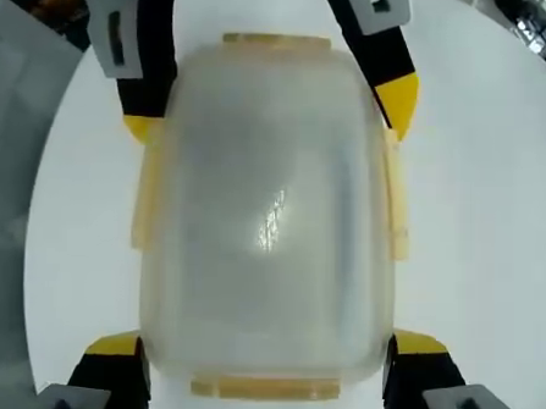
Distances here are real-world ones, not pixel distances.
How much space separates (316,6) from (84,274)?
35.9cm

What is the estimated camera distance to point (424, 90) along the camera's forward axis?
0.702 feet

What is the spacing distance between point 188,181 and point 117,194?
7.5cm

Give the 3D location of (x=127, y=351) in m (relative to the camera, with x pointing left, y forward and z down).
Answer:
(0.053, 0.073, 0.054)

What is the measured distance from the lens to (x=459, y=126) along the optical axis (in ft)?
0.68

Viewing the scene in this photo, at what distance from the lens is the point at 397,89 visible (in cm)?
9.6

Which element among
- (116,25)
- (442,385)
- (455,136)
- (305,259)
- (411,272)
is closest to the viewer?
(442,385)

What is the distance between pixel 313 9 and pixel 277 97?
0.589 ft

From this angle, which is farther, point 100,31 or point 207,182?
point 207,182

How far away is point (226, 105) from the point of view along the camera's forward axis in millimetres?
155

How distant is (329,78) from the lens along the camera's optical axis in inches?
6.35

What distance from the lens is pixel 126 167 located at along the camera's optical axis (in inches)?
7.02

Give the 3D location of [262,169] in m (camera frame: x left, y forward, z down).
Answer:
(0.006, 0.151, -0.021)

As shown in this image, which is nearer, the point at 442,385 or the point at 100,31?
the point at 442,385

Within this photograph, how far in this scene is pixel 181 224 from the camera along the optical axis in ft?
0.47

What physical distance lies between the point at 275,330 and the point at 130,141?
0.18 m

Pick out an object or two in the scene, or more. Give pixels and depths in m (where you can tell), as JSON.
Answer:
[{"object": "side latches", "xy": [148, 199]}, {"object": "container", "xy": [268, 217], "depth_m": 0.146}]

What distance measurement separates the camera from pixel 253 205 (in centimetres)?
14.7
